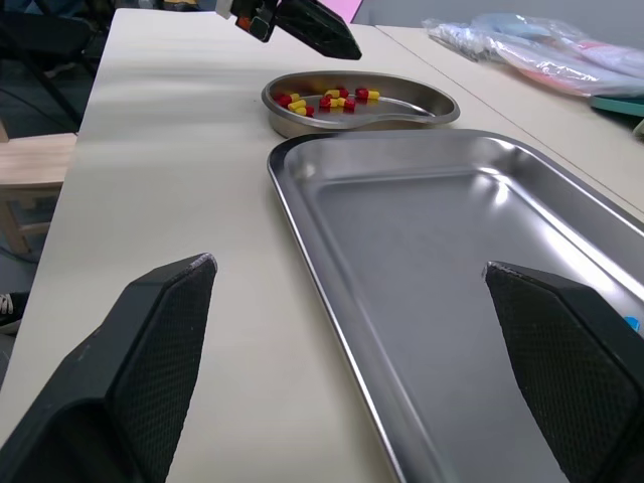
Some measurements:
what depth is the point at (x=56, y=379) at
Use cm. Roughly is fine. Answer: That's 6 centimetres.
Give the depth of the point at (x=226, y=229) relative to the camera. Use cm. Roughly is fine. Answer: I'd estimate 22 centimetres.
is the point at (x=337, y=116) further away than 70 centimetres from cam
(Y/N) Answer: N
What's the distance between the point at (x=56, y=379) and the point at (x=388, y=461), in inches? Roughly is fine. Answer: Around 4 inches.
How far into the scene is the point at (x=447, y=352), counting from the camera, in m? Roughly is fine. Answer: Roughly 0.17 metres.
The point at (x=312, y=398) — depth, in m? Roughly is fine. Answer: Depth: 0.15 metres.
